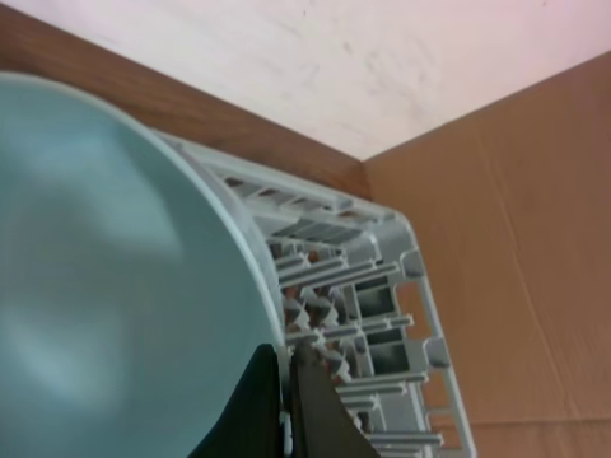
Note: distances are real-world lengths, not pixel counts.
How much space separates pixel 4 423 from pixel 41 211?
66mm

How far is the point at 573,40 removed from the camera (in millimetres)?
484

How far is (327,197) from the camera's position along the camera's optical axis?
1.144 feet

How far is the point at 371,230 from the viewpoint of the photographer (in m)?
0.472

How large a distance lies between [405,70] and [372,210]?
0.175 m

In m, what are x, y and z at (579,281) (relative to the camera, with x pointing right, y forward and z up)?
(0.327, 0.517, -0.063)

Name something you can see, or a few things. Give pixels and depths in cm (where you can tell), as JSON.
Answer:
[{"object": "grey dishwasher rack", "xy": [368, 319]}, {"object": "light blue bowl", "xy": [38, 280], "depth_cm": 12.2}]

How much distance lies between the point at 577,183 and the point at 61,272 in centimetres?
57.8

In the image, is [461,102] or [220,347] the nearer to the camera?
[220,347]

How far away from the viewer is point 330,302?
43.8cm

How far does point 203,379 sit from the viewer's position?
5.11 inches

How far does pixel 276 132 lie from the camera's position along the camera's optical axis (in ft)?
1.669

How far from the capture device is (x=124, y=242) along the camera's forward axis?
12.2 centimetres

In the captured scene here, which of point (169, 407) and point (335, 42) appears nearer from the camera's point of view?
point (169, 407)

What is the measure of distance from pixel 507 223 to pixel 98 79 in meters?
0.510

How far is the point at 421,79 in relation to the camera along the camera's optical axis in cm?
49.5

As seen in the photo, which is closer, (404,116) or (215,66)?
(215,66)

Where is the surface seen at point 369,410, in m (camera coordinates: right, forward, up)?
(0.065, 0.431, -0.187)
